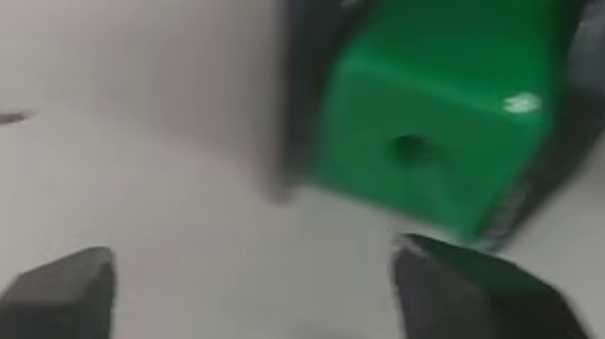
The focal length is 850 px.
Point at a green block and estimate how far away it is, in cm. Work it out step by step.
Pixel: (441, 96)
Opposite edges: (345, 51), (547, 129)
Span in the image = sqrt((547 - 345)**2 + (129 - 51)**2) = 217 px
Physical span ~ 2.9 cm
Depth = focal length * physical span / span in the image = 850 * 2.9 / 217 = 11.4 cm
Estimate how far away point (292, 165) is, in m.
0.137
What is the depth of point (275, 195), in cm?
14.4
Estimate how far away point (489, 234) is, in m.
0.132
